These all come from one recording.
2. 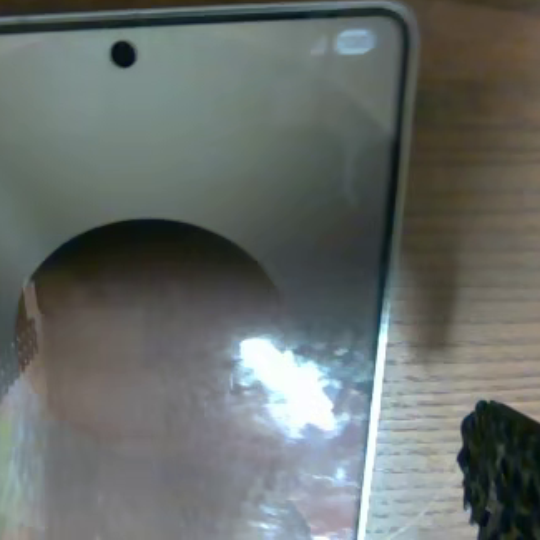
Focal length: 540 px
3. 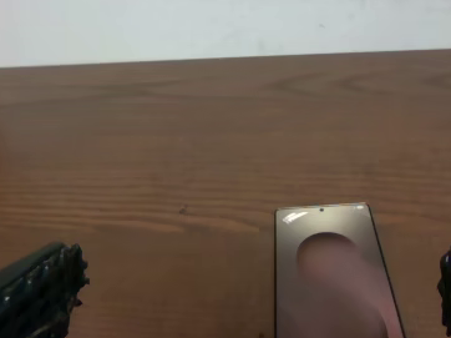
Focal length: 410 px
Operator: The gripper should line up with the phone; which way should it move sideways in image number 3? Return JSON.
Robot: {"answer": "right"}
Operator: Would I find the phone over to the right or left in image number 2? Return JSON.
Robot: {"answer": "left"}
